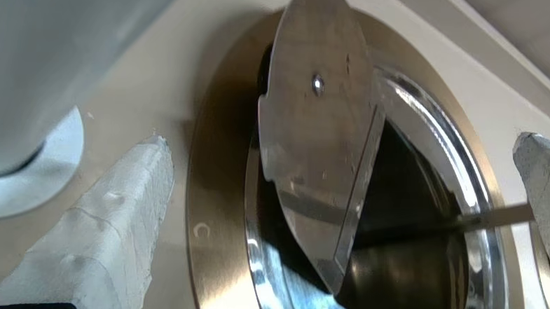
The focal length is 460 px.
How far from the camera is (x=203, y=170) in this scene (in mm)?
198

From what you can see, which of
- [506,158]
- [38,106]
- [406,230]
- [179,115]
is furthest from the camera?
[506,158]

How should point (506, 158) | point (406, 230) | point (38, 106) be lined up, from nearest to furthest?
point (38, 106) → point (406, 230) → point (506, 158)

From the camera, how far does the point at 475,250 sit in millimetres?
327

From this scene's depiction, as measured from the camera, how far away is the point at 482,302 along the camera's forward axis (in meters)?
0.313

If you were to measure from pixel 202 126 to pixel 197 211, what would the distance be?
0.128ft

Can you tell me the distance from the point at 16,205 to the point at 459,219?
10.99 inches

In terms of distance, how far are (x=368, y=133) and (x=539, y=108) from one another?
0.370 meters

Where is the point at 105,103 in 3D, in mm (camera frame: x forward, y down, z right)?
(181, -20, -65)

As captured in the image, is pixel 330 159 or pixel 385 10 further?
pixel 385 10

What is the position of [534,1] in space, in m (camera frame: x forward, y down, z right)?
(0.422, -0.147, 0.248)

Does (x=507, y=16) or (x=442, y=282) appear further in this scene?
(x=507, y=16)

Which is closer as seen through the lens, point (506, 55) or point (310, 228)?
point (310, 228)

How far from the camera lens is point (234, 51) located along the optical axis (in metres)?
0.232

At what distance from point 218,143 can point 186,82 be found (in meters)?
0.032

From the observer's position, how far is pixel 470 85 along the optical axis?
1.329 feet

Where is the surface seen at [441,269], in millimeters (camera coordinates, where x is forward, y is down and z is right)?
(299, 78, 113)

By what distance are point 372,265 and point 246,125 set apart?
0.109 m

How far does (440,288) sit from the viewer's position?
11.42 inches

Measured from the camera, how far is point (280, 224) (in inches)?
8.43

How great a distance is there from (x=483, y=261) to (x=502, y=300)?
1.30 inches

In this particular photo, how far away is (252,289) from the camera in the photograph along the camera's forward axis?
19.3 cm

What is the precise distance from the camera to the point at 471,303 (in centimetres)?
30.6
